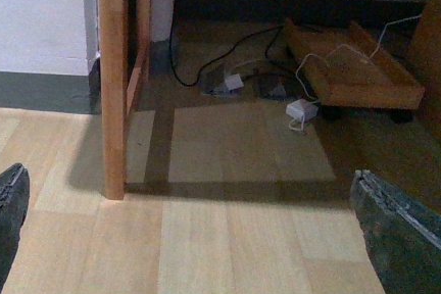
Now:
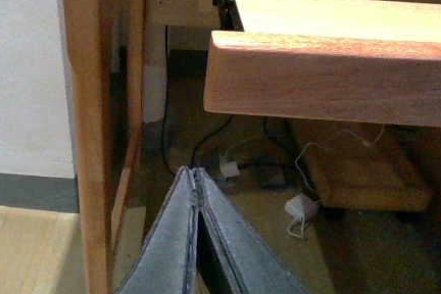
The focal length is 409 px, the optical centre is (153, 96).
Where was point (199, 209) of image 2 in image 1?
on the gripper
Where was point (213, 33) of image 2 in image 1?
moved
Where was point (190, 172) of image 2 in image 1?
on the gripper
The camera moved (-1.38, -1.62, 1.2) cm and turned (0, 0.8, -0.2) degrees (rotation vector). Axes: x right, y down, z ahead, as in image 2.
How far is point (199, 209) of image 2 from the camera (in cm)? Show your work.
Match in image 1: it moves with the camera, so can't triangulate
Estimated depth ≈ 8.2 cm
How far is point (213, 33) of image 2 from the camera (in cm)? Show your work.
Match in image 1: it moved, so can't triangulate
Estimated depth ≈ 24.2 cm
